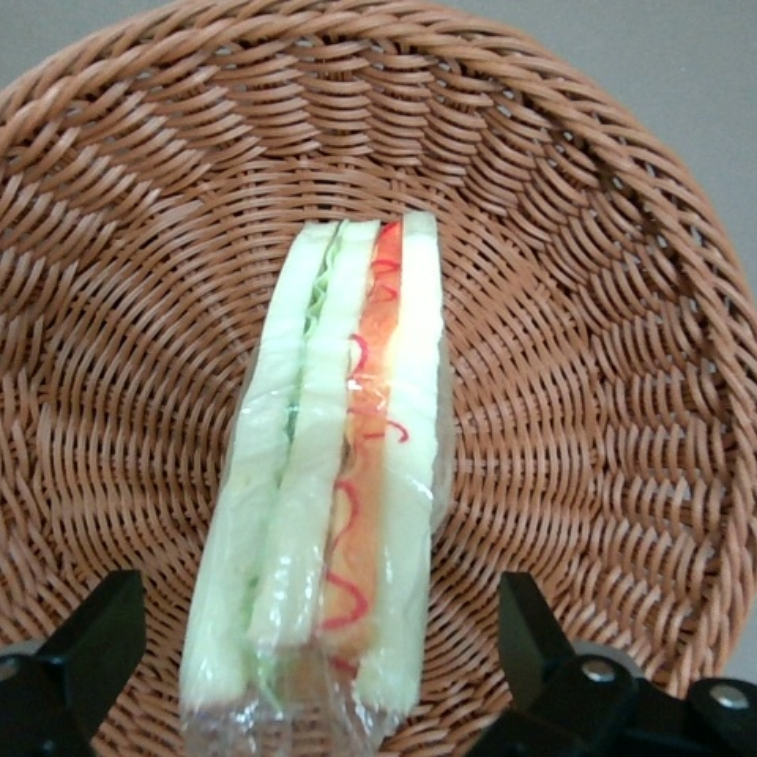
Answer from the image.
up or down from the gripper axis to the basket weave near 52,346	up
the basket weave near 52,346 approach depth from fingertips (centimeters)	7.2
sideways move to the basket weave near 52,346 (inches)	left by 4.1
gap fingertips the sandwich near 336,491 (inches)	1.6
